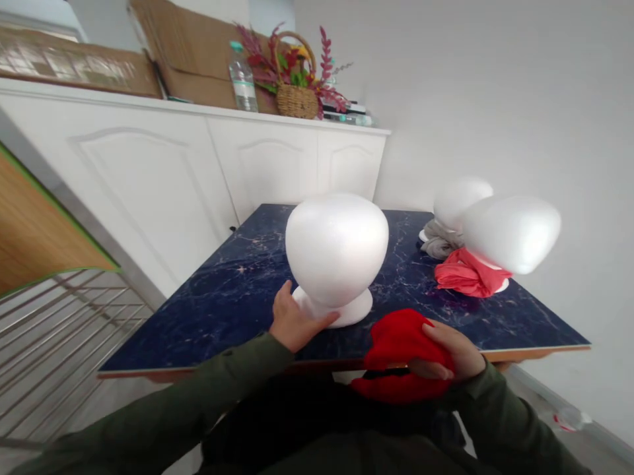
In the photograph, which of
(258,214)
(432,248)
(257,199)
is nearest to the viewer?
(432,248)

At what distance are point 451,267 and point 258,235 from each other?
22.57 inches

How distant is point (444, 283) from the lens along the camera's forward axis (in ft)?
1.428

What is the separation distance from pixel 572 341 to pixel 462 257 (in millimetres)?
288

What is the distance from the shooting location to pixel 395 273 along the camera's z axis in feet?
1.674

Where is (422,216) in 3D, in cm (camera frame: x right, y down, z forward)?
(49.5, -13.5, 90.8)

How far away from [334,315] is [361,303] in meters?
0.105

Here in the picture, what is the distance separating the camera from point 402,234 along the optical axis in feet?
2.346

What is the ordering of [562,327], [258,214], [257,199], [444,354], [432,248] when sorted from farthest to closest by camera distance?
[257,199] → [258,214] → [432,248] → [562,327] → [444,354]

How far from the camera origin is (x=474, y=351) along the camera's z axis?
7.08 inches

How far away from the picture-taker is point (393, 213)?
0.892 m

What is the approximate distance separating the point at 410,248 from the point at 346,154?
0.703 metres

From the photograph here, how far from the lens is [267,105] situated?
83.9 centimetres

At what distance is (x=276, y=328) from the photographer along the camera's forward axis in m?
0.303

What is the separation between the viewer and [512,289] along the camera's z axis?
43.7 cm

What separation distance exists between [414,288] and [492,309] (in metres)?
0.178

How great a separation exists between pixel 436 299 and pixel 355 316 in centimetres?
20.6

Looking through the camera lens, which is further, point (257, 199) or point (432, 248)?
point (257, 199)

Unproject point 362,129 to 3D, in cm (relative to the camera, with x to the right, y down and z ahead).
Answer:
(20.3, -62.6, 91.8)

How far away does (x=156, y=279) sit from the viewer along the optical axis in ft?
3.650

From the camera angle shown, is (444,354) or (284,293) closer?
(444,354)

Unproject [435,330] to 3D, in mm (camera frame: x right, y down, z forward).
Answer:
(118, 124, 185)
